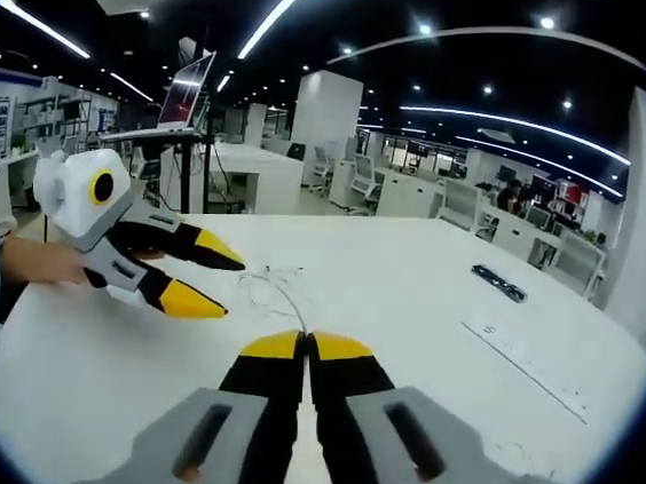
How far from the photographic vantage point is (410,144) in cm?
481.2

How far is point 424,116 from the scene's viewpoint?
15.804 ft

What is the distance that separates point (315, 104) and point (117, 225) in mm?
4829

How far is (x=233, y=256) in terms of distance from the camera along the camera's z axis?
0.637 feet

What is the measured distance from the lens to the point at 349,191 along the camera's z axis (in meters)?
3.509

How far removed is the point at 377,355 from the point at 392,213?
2.672 m

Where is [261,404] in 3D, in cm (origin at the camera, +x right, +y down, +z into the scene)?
(-1.6, 4.6, 5.5)

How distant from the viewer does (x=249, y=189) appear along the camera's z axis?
85.78 inches

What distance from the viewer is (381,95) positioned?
15.724ft

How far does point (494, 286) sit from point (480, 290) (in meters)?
0.061

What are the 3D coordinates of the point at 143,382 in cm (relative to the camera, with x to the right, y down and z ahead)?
(-13.6, 11.5, 12.5)

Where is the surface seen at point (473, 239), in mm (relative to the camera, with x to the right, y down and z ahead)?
(548, -1, 755)

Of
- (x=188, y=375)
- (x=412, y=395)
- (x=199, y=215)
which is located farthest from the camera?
(x=199, y=215)

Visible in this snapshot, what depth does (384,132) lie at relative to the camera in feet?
17.035

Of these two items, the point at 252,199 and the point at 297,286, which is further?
the point at 252,199

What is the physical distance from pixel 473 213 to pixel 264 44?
443.7 cm

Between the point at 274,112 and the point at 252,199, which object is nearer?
the point at 252,199

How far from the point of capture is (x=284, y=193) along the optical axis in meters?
2.097

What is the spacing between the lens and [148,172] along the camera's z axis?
6.960 feet

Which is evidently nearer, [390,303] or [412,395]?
[412,395]

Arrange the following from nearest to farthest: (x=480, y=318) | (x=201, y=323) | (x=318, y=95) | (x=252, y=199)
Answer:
(x=201, y=323) < (x=480, y=318) < (x=252, y=199) < (x=318, y=95)

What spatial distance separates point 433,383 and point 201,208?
1899 mm

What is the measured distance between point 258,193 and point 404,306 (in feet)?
6.249
